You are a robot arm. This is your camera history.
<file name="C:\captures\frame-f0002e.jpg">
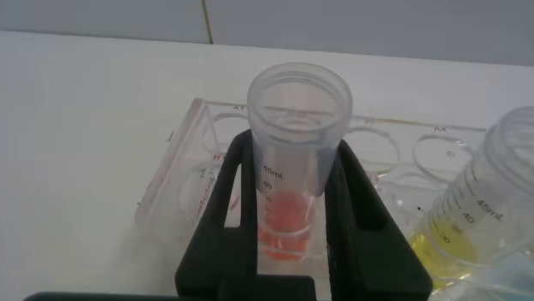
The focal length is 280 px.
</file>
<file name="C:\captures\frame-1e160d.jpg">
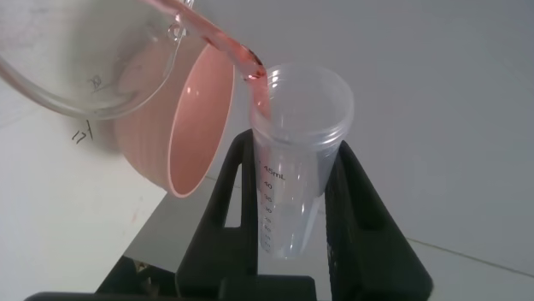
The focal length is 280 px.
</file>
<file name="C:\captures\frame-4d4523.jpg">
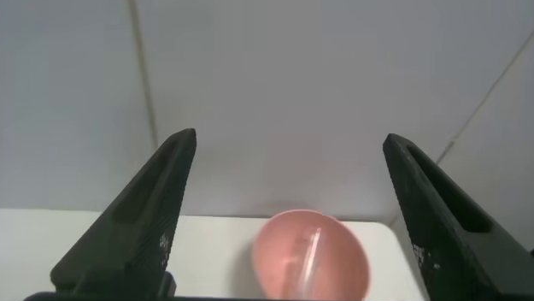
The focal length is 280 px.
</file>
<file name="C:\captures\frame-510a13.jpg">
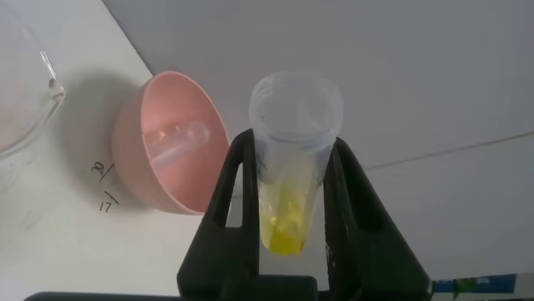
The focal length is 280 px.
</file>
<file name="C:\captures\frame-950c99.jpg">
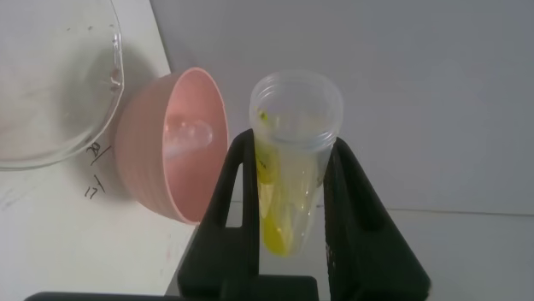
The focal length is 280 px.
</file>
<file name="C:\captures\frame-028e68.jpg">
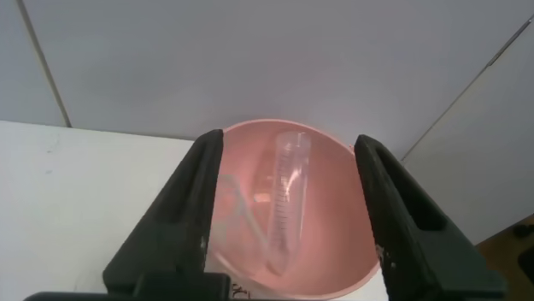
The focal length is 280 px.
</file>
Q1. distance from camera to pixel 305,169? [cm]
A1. 24.8

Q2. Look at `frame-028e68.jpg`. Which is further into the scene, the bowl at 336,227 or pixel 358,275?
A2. bowl at 336,227

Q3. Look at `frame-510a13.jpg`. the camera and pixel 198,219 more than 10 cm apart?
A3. Yes.

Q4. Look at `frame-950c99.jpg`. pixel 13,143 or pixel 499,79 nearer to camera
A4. pixel 13,143

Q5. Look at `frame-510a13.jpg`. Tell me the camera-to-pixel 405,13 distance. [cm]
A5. 29.3

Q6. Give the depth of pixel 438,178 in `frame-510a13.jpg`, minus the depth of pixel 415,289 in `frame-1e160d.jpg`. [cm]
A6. 37.2

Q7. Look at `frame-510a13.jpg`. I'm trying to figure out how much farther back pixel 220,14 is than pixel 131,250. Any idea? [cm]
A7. 4.6

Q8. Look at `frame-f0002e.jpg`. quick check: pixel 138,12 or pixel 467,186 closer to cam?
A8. pixel 467,186

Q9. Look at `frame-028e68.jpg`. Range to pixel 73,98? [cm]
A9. 25.0

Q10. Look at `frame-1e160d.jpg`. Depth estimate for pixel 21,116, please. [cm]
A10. 15.4

